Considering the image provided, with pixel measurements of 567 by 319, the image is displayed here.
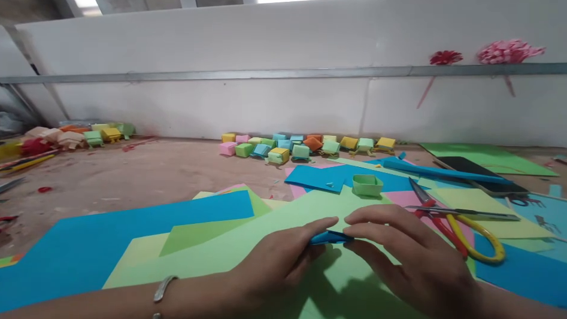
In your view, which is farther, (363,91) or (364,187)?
(363,91)

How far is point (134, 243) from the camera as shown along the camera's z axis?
29.8cm

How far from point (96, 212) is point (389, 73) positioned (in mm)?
755

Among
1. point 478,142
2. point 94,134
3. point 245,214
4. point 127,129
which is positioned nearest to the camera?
point 245,214

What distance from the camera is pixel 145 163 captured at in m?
0.533

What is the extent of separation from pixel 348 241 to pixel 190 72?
67.4 cm

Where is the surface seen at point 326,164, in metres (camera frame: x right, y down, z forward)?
(0.109, 0.015, 0.491)

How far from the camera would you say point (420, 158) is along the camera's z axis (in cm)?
51.4

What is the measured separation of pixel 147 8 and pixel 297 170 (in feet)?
6.459

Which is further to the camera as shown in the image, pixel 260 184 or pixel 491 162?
pixel 491 162

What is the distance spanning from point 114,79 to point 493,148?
3.922 feet

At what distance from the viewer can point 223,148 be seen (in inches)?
21.36

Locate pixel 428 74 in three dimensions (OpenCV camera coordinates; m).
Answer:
(0.364, -0.283, 0.450)

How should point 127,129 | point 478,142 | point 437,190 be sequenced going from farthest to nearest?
point 127,129 > point 478,142 > point 437,190

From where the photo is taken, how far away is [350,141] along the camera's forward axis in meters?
0.548

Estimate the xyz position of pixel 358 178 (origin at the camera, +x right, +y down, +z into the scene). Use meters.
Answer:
(0.149, 0.049, 0.388)

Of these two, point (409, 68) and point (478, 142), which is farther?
point (478, 142)

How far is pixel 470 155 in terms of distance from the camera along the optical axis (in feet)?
1.676

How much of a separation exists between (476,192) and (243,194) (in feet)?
1.469

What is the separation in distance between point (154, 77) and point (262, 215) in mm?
647

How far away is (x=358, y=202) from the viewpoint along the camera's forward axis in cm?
36.1

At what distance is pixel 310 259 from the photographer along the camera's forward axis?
0.215 metres

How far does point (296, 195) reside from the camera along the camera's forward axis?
1.258 ft
